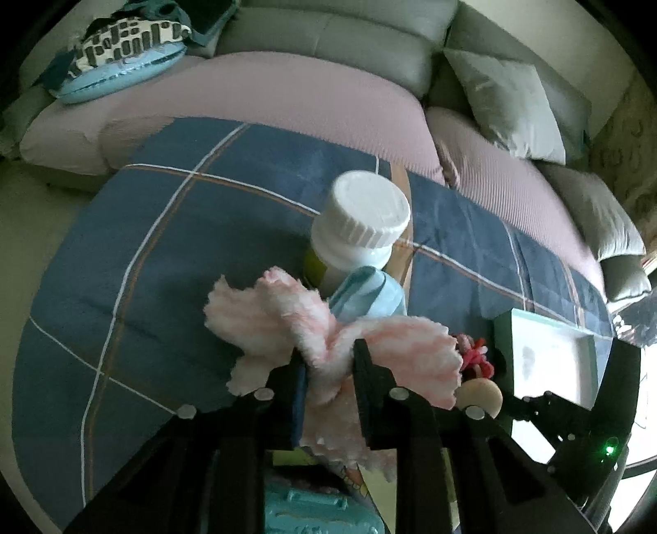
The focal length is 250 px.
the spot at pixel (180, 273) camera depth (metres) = 0.175
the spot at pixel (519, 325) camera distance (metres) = 0.234
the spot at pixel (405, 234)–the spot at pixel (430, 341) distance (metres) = 0.163
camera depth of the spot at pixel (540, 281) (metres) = 0.291
